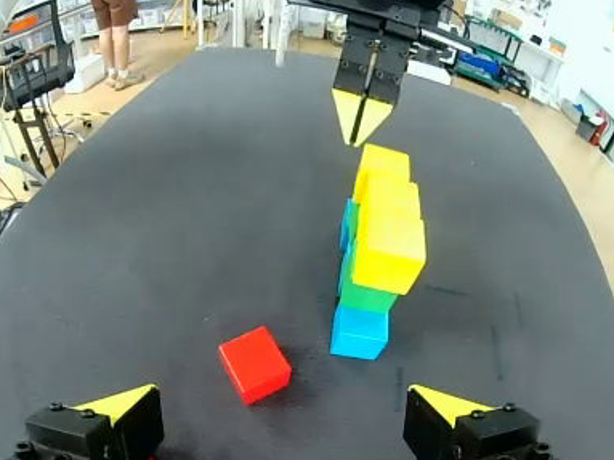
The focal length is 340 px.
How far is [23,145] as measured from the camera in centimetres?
165.8

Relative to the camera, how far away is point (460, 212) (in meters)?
0.323

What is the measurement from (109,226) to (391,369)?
25.8 cm

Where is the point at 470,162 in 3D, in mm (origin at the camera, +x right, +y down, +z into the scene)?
(211, -92, 400)

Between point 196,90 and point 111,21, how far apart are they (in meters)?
2.319

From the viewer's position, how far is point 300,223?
0.286 meters

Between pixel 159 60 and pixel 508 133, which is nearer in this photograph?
pixel 508 133

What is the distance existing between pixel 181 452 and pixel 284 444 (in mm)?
60

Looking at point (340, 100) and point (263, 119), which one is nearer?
point (340, 100)

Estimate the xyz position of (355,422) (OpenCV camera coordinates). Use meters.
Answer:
(0.029, 0.112, 0.175)

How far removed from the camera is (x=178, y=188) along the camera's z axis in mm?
305

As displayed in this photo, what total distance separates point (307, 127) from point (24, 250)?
0.340 m

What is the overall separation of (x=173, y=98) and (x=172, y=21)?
13.938 ft

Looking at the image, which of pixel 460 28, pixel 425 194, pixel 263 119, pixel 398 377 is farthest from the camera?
pixel 460 28

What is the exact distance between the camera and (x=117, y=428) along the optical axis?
0.064 m

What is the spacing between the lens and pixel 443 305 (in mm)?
241

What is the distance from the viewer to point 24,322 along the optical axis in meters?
0.190

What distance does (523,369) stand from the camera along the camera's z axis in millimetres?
205

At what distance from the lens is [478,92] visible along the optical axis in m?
2.987

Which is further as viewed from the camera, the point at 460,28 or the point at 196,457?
the point at 460,28

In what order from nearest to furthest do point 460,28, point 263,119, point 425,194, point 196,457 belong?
1. point 196,457
2. point 425,194
3. point 263,119
4. point 460,28

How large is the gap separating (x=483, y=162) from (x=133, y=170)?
425 millimetres

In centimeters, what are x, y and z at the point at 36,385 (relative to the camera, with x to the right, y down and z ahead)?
(-18.8, 10.0, 16.0)
